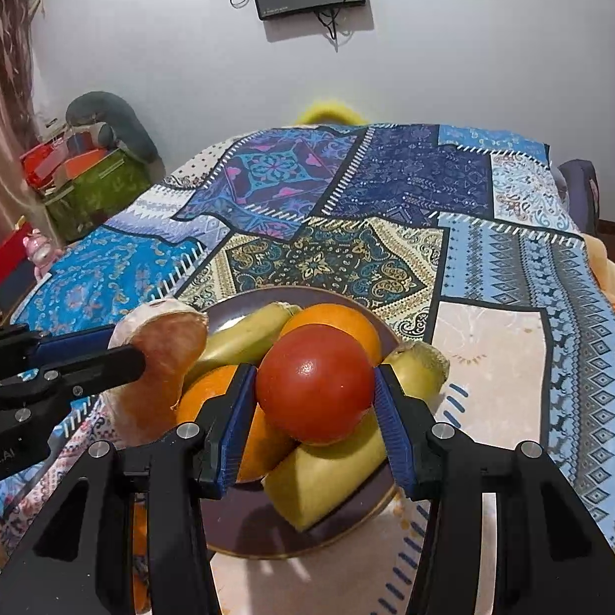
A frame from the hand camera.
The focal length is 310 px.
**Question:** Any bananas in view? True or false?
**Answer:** true

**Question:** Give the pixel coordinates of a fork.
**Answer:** no fork in this image

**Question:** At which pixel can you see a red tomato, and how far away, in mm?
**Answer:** column 316, row 382, 105 millimetres

